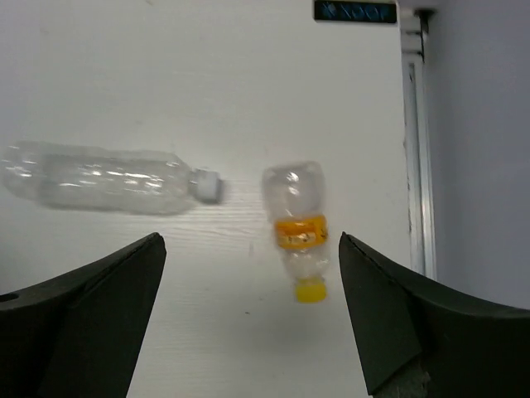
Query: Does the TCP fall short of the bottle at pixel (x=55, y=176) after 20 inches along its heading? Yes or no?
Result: no
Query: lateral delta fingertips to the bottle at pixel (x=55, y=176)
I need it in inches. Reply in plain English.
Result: The TCP must translate sideways to align with the bottle at pixel (x=55, y=176), by 9.2 inches left.
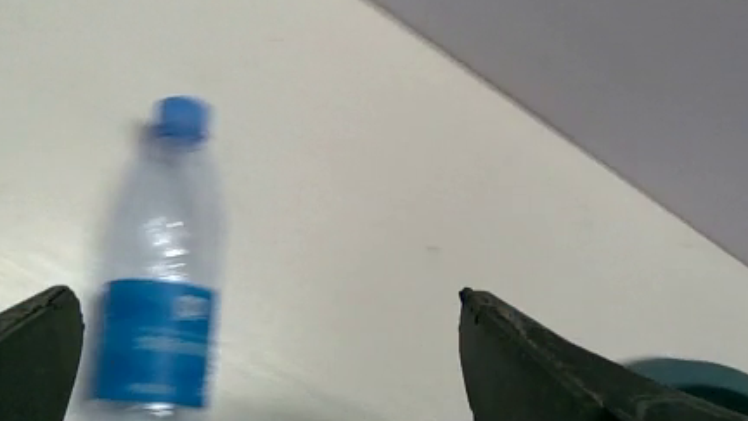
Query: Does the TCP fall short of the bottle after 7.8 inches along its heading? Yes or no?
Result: no
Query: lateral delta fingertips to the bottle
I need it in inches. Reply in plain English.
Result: The TCP must translate sideways to align with the bottle, by 2.5 inches left.
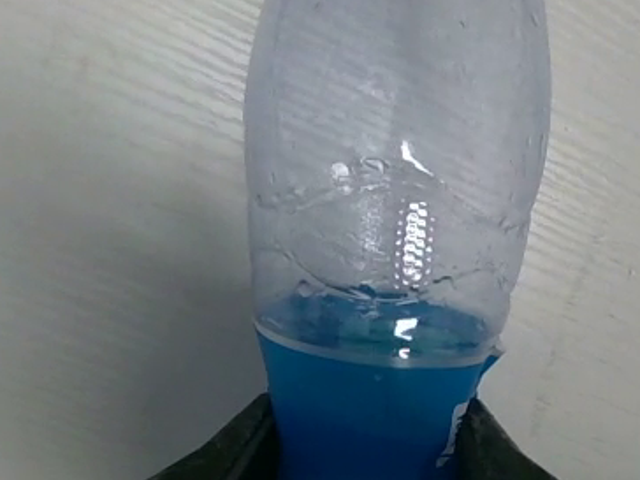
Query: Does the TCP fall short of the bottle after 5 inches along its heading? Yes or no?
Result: no
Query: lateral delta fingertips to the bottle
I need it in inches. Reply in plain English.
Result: The TCP must translate sideways to align with the bottle, by 0.2 inches right.
